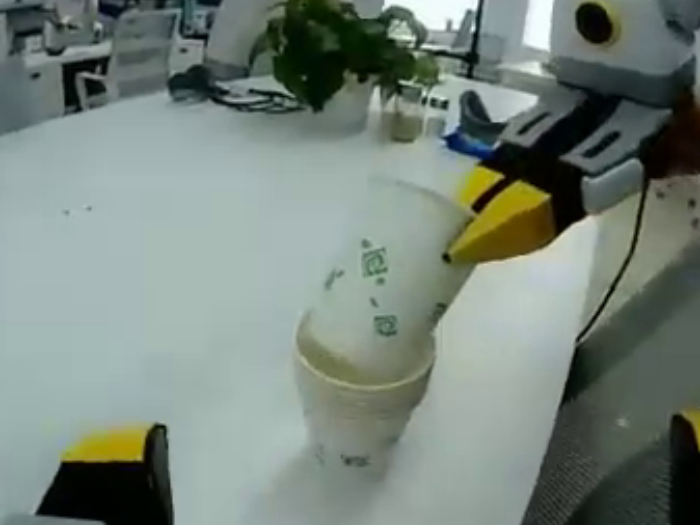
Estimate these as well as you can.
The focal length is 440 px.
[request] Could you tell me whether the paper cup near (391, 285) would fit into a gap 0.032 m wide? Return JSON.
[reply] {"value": false}
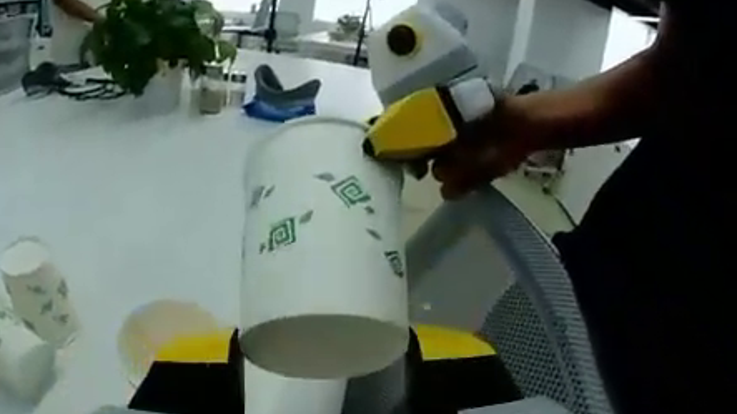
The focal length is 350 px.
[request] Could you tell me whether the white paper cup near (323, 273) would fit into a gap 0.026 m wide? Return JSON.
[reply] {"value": false}
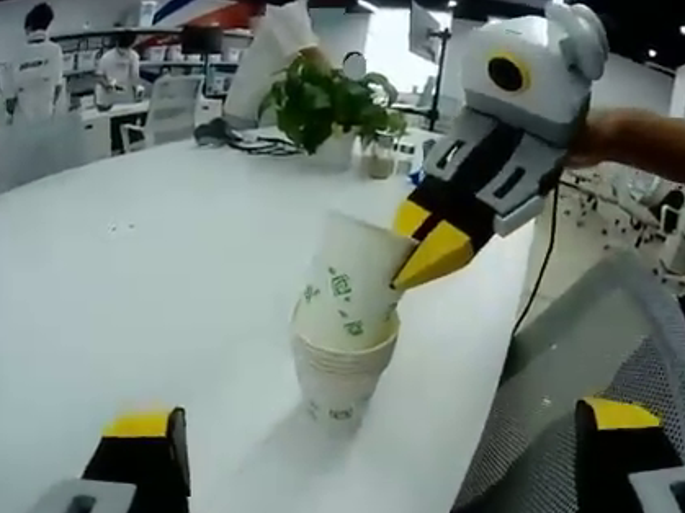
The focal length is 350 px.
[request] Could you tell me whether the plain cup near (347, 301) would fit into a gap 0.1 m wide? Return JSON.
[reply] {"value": true}
